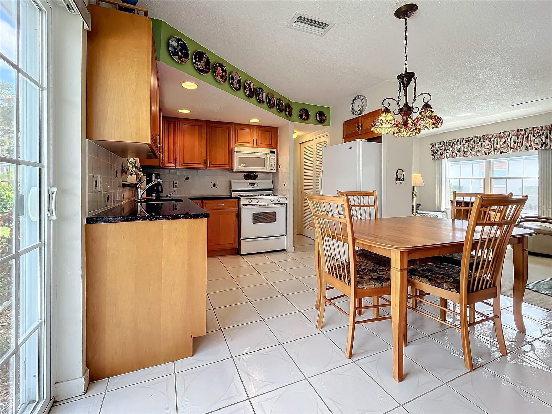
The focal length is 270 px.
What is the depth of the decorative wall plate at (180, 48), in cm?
230.5
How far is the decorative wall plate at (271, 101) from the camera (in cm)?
375.4
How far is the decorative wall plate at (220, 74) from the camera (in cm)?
278.5
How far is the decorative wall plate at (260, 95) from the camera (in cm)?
352.1
